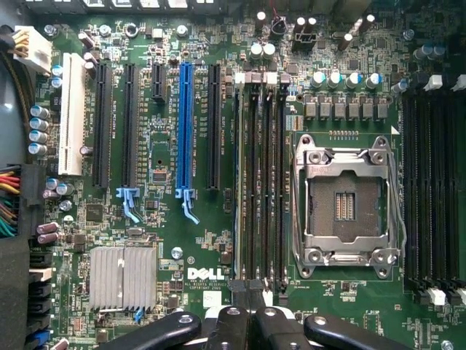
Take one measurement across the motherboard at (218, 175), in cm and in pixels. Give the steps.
Actual size ~ 30.6 cm
Opposite edges: (46, 175), (461, 175)
Size in pixels = 461 - 46 = 415 px
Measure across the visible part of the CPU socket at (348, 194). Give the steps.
Actual size ~ 8.4 cm
Opposite edges: (348, 265), (349, 148)
Size in pixels = sqrt((349 - 348)**2 + (265 - 148)**2) = 117 px
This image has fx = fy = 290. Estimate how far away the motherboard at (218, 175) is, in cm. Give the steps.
Distance from the camera = focal length * actual size / size in pixels = 290 * 30.6 / 415 = 21.4 cm
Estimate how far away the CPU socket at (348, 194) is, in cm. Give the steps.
Distance from the camera = focal length * actual size / size in pixels = 290 * 8.4 / 117 = 20.8 cm
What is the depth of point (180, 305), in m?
0.21
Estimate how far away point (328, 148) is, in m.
0.21
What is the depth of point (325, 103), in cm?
20.8
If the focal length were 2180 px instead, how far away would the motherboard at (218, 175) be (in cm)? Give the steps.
Distance from the camera = focal length * actual size / size in pixels = 2180 * 30.6 / 415 = 160.7 cm
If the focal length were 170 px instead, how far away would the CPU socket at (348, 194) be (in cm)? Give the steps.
Distance from the camera = focal length * actual size / size in pixels = 170 * 8.4 / 117 = 12.2 cm
